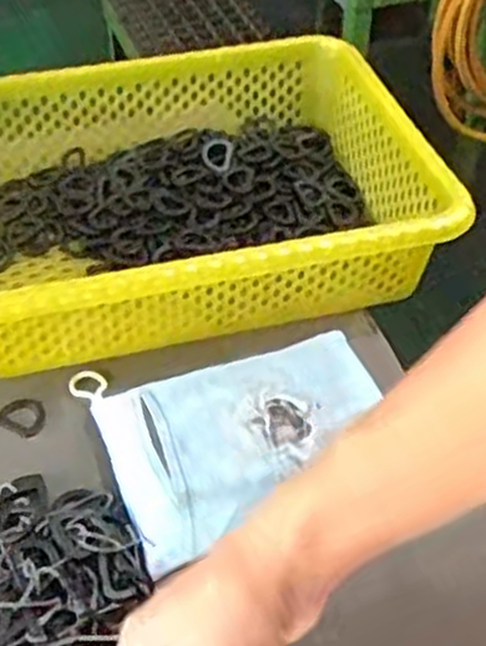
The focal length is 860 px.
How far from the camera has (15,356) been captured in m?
0.528

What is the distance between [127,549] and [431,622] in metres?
0.156

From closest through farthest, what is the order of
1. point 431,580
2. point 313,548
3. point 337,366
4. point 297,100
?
point 313,548 → point 431,580 → point 337,366 → point 297,100

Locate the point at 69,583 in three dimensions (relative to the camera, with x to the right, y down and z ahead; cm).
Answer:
(-8.8, 13.0, 43.7)

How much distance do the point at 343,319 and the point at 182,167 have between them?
0.191 metres

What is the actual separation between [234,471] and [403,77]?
43.05 inches

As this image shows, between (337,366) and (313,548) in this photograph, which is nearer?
(313,548)

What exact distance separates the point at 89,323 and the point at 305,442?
0.498 feet

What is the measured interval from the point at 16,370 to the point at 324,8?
176.0 centimetres

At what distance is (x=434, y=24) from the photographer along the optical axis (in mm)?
1365

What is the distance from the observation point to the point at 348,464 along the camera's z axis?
0.336 meters

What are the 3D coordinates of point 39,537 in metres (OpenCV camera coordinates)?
(-0.107, 0.112, 0.453)

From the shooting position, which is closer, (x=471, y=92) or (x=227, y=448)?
(x=227, y=448)

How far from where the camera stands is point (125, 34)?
1.879m

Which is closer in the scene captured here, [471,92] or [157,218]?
[157,218]

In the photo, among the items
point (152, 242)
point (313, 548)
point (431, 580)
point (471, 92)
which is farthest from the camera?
point (471, 92)

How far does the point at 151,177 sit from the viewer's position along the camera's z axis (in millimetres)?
682

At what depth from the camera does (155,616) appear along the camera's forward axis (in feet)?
1.142

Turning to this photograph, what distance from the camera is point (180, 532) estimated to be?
44.9cm

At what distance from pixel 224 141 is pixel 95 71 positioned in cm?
12.0

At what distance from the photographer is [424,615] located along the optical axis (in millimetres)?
432

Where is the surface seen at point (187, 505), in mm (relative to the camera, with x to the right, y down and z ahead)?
(-29, 96, 457)

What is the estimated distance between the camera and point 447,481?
0.330 meters
